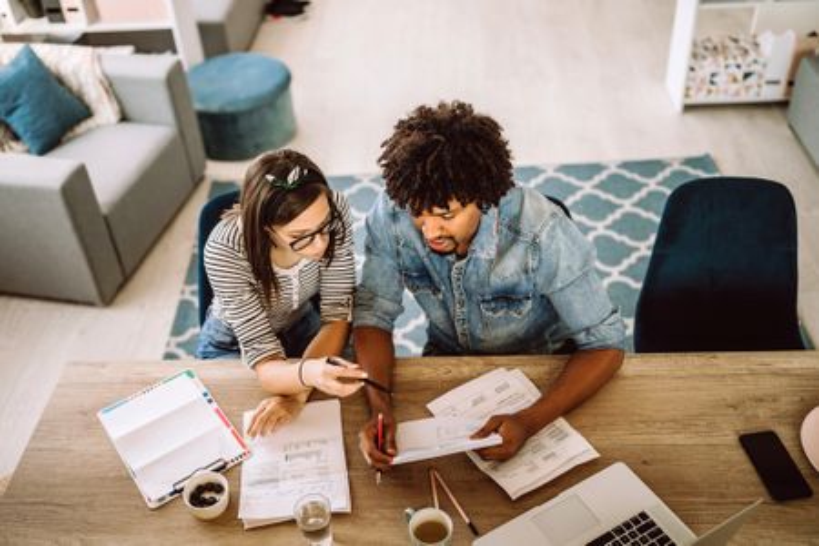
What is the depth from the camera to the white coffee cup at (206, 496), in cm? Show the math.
Edge pixels: (206, 471), (206, 520)
Actual size parallel to the image plane ≈ 9.2 cm
Size in pixels = 520 - 471 = 49 px
Focal length ≈ 830 px
Distance = focal length · actual size / size in pixels = 830 · 9.2 / 49 = 155.8 cm
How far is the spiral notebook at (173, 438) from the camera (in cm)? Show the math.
Edge pixels: (122, 462), (221, 408)
Actual size parallel to the image plane ≈ 22.9 cm
Size in pixels = √((221 - 122)² + (462 - 408)²) = 113 px
Distance = focal length · actual size / size in pixels = 830 · 22.9 / 113 = 168.2 cm
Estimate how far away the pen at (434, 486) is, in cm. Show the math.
Edge pixels: (431, 469), (436, 508)
Actual size parallel to the image plane ≈ 7.4 cm
Size in pixels = √((436 - 431)² + (508 - 469)²) = 39 px
Distance = focal length · actual size / size in pixels = 830 · 7.4 / 39 = 157.5 cm
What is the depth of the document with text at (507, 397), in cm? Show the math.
Edge pixels: (426, 406), (599, 455)
Actual size parallel to the image plane ≈ 35.4 cm
Size in pixels = √((599 - 426)² + (455 - 406)²) = 180 px
Distance = focal length · actual size / size in pixels = 830 · 35.4 / 180 = 163.2 cm
